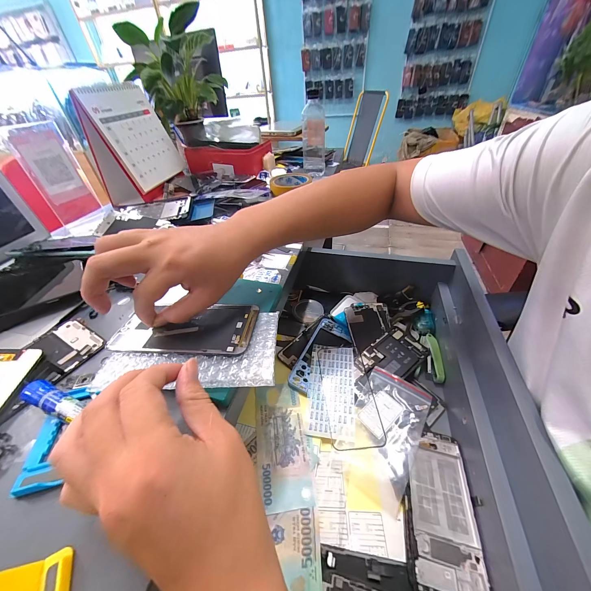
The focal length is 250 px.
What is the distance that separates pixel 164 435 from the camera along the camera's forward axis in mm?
142

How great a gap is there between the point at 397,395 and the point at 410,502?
0.407 feet

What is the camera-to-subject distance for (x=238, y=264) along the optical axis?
0.267 metres

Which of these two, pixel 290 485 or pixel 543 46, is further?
pixel 543 46

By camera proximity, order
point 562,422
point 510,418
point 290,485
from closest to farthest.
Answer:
point 562,422
point 290,485
point 510,418

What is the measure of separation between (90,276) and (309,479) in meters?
0.320

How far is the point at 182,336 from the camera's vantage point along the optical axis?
26.6cm

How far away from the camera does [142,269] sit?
232 millimetres

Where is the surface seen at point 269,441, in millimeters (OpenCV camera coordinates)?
(-34, 193, 329)

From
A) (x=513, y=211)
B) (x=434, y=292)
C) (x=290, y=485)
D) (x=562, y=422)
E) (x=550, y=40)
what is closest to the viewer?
(x=562, y=422)

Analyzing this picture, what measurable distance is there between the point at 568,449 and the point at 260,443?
30.9cm

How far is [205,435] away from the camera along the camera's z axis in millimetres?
168

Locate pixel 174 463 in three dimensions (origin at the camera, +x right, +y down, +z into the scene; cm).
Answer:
(-6.5, 9.1, 13.4)

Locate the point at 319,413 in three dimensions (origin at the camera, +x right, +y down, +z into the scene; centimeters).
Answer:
(3.4, 16.8, 35.3)

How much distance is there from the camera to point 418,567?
241mm

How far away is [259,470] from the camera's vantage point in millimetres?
305

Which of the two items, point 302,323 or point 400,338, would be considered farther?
point 302,323

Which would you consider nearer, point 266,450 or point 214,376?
point 214,376

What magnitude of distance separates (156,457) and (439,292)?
500mm

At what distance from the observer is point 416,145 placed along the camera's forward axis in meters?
2.302

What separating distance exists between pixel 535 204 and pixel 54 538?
18.64 inches

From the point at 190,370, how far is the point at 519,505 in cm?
39.6

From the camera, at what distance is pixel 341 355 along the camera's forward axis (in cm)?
41.8
